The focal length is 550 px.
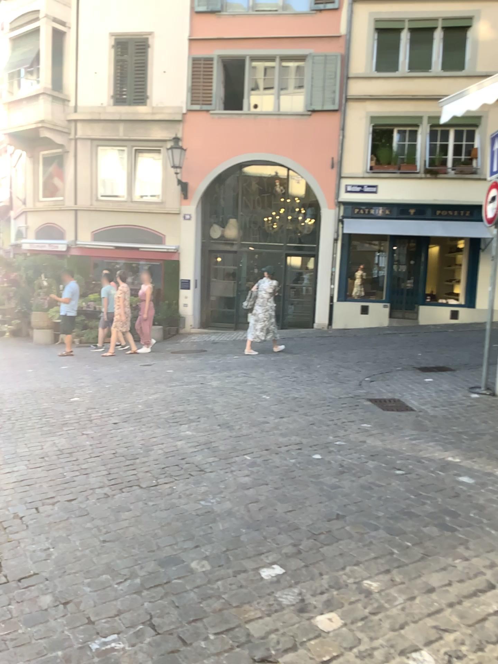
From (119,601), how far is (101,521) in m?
0.86

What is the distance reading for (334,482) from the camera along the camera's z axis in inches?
143

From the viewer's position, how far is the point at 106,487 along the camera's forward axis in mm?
3600

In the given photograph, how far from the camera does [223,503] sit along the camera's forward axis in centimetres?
330

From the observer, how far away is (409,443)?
453 centimetres

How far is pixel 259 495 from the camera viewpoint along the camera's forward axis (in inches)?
134

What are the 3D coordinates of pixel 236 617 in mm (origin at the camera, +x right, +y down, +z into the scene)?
(-47, 1144, 2141)

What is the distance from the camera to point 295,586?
235cm

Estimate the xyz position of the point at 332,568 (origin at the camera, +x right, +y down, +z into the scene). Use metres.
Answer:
(0.38, 1.11, 2.50)

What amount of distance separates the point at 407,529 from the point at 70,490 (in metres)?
2.11

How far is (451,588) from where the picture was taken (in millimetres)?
2309

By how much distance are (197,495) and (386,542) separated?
1.22 m

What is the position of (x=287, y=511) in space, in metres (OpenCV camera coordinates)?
(0.23, 1.08, 3.17)

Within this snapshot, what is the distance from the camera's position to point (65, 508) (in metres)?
3.28

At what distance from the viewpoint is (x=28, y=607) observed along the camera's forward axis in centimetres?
226
